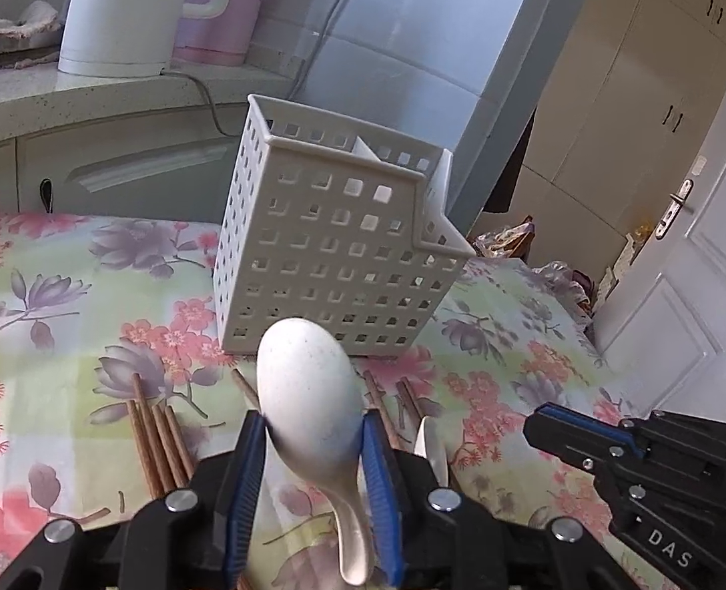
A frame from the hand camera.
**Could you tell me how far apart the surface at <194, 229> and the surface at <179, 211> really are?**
30.5 cm

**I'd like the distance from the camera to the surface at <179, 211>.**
60.2 cm

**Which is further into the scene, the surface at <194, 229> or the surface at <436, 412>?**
The surface at <194, 229>

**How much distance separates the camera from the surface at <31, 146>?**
30.9 cm

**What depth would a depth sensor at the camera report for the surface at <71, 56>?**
32.7 cm

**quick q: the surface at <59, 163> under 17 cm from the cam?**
No

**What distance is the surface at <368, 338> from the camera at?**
28.7 cm

